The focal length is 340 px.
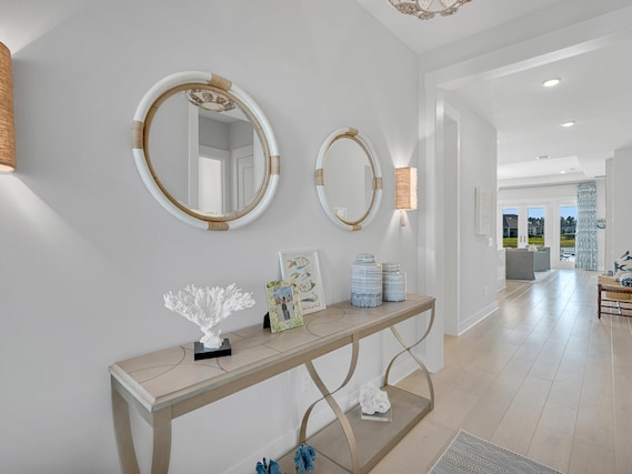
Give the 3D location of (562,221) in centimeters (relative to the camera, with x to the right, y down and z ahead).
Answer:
(763, -48, 1007)

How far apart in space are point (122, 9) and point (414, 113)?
223 centimetres

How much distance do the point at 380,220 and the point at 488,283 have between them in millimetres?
3011

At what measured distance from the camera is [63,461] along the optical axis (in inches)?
44.9

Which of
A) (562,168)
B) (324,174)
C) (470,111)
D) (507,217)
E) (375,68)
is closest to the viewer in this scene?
(324,174)

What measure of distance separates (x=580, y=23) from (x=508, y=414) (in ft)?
8.51

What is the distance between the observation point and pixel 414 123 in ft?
9.33

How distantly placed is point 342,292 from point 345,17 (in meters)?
1.80

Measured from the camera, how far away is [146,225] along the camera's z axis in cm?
133

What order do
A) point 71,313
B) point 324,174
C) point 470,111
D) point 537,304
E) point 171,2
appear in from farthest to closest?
point 537,304
point 470,111
point 324,174
point 171,2
point 71,313

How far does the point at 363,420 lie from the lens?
6.90 ft

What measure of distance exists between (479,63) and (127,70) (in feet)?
7.94

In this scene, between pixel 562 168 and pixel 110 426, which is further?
pixel 562 168

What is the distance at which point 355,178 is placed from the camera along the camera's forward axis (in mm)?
2261

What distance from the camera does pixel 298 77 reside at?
189cm

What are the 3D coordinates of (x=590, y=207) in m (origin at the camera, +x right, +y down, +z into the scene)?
(7.85, -0.86, 9.28)

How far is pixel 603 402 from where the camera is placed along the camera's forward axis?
2306 mm

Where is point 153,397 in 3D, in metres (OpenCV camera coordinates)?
(-0.46, 0.46, 0.97)

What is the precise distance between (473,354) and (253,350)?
2700 millimetres

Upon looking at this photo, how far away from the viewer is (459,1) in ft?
5.26

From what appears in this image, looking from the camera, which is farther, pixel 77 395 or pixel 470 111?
pixel 470 111

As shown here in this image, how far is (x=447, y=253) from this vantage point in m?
3.81

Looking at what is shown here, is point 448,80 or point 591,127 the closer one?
point 448,80
